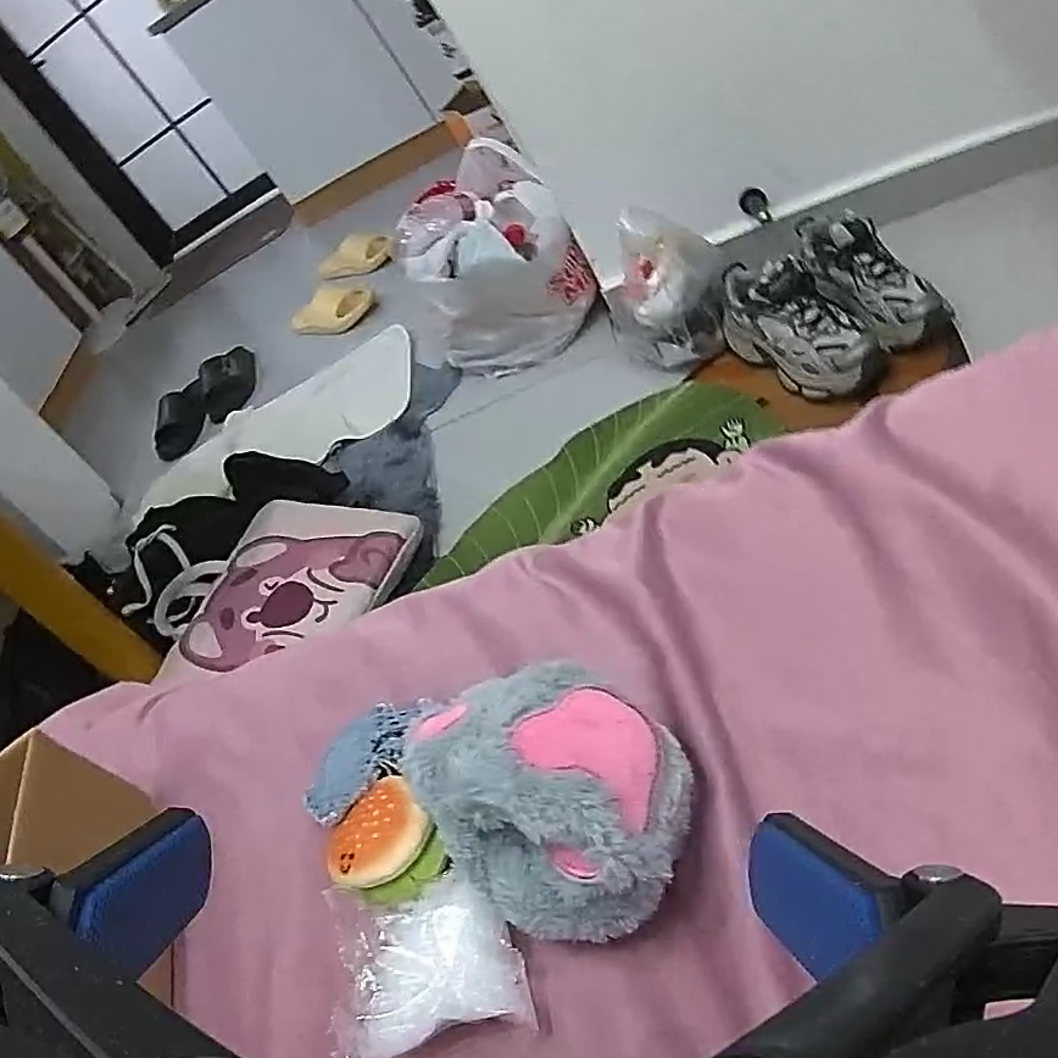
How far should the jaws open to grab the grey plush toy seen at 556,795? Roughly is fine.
Maybe 9 centimetres.
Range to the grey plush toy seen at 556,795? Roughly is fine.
Looks like 25 centimetres.
